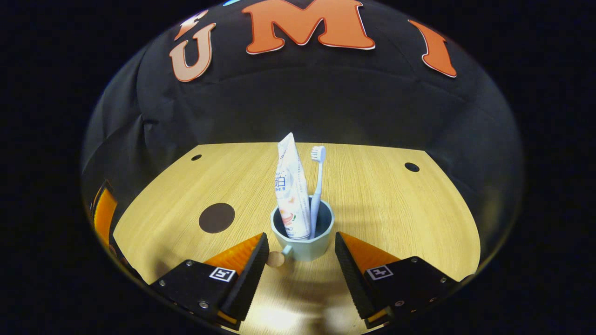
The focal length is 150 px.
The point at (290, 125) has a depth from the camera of 19.4 in.
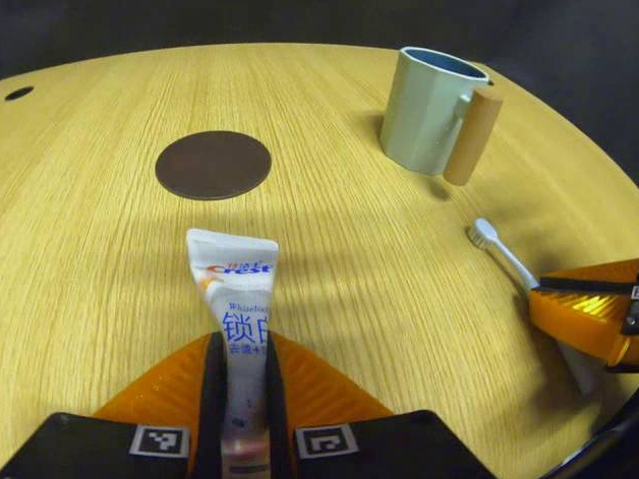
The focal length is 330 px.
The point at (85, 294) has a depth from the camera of 6.6 in.
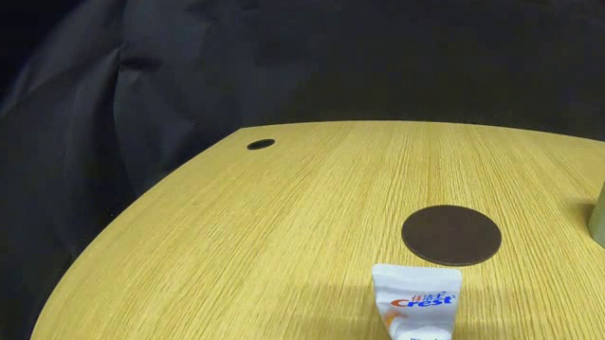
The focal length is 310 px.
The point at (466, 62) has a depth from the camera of 18.3 in.
